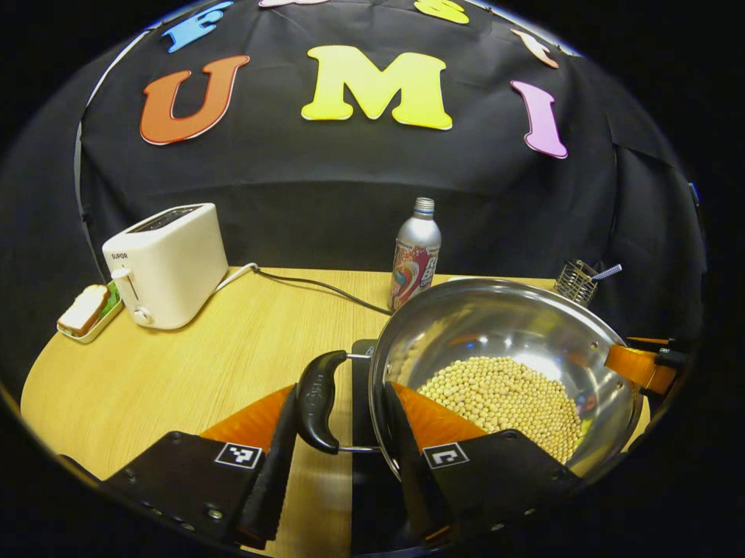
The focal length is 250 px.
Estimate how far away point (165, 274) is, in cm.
26.1
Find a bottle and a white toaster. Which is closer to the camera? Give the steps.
Bottle: at (418, 239), depth ≈ 29.8 cm
White toaster: at (167, 260), depth ≈ 26.0 cm
Compare the depths: 26.0 < 29.8
Answer: white toaster
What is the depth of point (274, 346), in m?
0.299
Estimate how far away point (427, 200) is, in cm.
30.2
